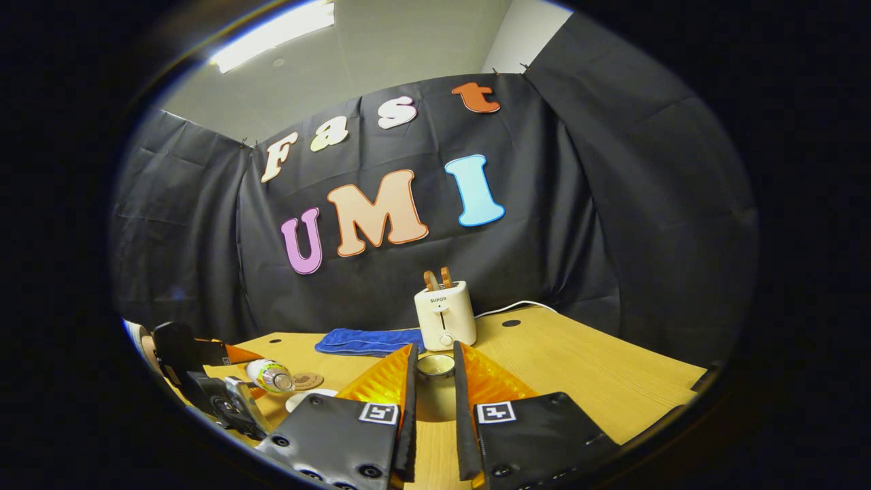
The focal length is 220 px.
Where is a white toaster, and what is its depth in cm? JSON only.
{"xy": [446, 316], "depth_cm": 48.5}
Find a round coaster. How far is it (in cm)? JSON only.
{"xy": [307, 380], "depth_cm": 34.6}
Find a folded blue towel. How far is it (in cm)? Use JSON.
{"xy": [367, 340], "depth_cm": 55.7}
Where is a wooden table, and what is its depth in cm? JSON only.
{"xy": [578, 367], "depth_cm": 25.7}
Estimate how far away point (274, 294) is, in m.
0.864
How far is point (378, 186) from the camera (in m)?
0.887
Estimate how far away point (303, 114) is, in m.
1.113
